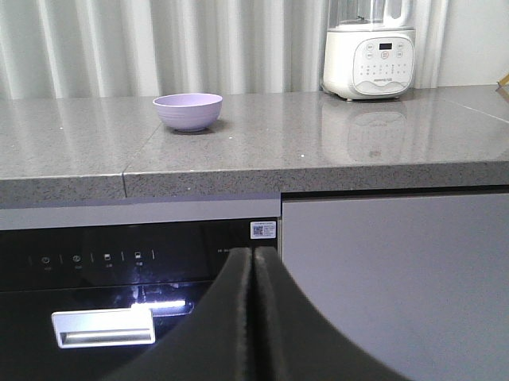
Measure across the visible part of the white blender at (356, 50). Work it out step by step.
True size ≈ 21.2 cm
Endpoints: (325, 50), (413, 50)
Apparent size = 413 - 325 = 88 px
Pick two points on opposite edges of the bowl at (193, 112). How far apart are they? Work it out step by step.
True size ≈ 11.4 cm
Endpoints: (157, 112), (219, 112)
Apparent size = 219 - 157 = 62 px
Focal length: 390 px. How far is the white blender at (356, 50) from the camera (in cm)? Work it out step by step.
Distance from the camera = focal length × true size / apparent size = 390 × 21.2 / 88 = 94.0 cm
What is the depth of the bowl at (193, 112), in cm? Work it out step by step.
Distance from the camera = focal length × true size / apparent size = 390 × 11.4 / 62 = 71.7 cm
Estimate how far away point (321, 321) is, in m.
0.079
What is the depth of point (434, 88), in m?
1.138
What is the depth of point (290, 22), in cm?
110.6
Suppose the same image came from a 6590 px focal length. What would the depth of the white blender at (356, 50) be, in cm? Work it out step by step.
Distance from the camera = focal length × true size / apparent size = 6590 × 21.2 / 88 = 1587.6 cm
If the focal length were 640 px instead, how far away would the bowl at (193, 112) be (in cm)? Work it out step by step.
Distance from the camera = focal length × true size / apparent size = 640 × 11.4 / 62 = 117.7 cm
